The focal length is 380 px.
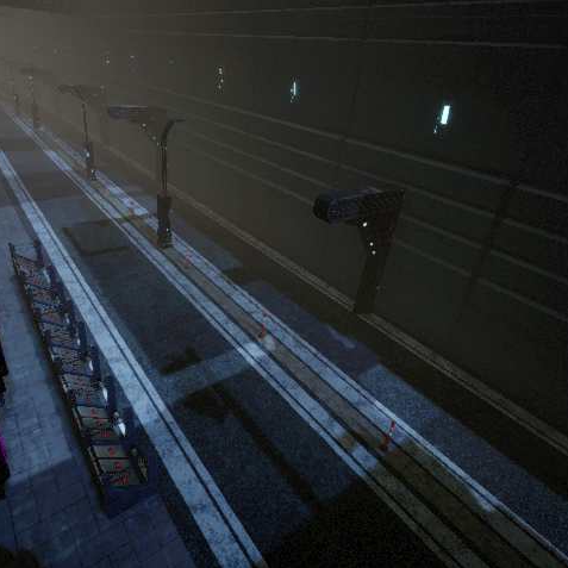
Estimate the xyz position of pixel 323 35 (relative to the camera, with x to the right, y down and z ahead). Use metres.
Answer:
(1.42, -9.12, 13.60)

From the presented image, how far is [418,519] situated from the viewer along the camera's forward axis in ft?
27.5

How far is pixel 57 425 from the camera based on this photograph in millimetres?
8868

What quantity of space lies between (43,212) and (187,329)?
1254 cm

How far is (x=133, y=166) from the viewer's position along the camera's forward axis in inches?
1131

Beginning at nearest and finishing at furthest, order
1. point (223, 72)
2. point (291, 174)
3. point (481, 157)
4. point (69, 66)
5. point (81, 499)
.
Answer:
point (81, 499) < point (481, 157) < point (291, 174) < point (223, 72) < point (69, 66)

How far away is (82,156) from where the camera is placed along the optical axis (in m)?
29.3

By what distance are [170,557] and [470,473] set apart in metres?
6.94

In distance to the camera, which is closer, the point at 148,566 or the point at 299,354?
the point at 148,566

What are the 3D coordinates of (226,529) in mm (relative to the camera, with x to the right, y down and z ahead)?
(-1129, 4735, 7582)

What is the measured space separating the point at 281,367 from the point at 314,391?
1286 mm

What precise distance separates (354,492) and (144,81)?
2785 centimetres

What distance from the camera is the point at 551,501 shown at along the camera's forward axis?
9.23 metres

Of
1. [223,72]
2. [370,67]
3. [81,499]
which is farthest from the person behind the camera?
[223,72]

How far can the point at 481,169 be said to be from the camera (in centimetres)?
1115

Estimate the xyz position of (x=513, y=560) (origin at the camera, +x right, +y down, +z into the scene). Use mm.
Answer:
(4440, 5345, 7973)

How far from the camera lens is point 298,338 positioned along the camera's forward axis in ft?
42.7

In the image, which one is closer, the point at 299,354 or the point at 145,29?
the point at 299,354

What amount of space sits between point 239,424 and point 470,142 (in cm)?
999

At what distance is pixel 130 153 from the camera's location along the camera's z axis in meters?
30.8

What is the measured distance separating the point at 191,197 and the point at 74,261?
33.8ft

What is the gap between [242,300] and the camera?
14517 millimetres

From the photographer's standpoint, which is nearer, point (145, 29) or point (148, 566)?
point (148, 566)
